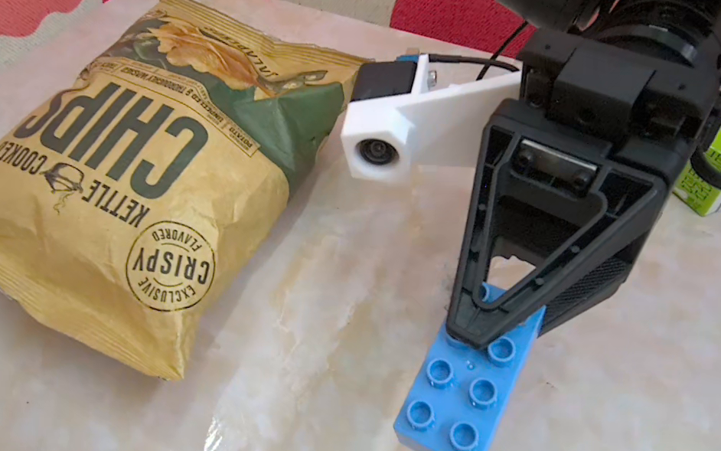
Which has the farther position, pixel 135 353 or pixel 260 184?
pixel 260 184

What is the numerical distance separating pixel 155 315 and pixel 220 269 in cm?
4.2

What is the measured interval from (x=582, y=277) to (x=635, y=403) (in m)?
0.13

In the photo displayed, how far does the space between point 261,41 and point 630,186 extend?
1.044 feet

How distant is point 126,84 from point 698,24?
0.915 ft

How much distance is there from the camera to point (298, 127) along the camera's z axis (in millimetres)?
338

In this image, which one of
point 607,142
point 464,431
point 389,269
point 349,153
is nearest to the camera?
point 464,431

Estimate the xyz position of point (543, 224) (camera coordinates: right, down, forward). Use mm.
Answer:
(71, 1, 207)

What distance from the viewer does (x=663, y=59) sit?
0.655 feet

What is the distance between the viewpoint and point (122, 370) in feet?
0.89

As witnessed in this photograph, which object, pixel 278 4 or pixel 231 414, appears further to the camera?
pixel 278 4

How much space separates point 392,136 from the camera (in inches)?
8.93

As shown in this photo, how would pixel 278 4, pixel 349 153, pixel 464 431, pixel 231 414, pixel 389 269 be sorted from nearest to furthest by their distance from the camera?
1. pixel 464 431
2. pixel 349 153
3. pixel 231 414
4. pixel 389 269
5. pixel 278 4

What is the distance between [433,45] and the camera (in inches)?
20.90

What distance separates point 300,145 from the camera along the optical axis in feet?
1.10

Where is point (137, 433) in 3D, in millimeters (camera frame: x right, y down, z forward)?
(-115, 100, 247)

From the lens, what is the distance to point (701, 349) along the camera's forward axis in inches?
11.91

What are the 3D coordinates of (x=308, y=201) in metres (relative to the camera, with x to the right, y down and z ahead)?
(-0.038, -0.014, 0.373)

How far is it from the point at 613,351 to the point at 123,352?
268mm

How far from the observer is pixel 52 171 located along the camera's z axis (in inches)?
10.68

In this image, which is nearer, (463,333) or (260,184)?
(463,333)

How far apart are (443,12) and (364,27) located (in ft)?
0.29

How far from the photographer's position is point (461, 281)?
0.18 meters
